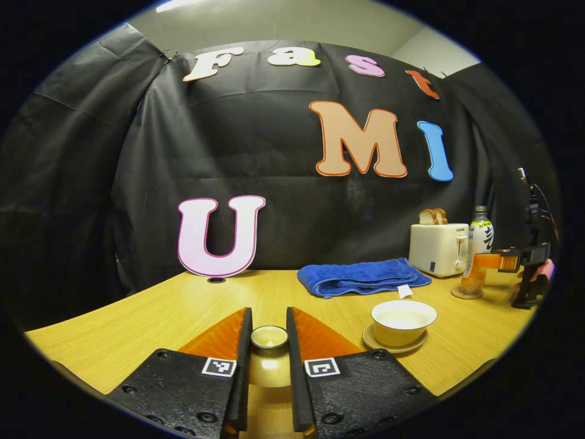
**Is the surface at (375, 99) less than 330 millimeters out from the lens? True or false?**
False.

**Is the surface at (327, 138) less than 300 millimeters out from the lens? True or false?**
False.

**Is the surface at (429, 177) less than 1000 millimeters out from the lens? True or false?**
True.

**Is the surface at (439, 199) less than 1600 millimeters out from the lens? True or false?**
True.

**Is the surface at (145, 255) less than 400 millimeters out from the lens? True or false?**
False.

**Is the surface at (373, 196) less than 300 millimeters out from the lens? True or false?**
False.

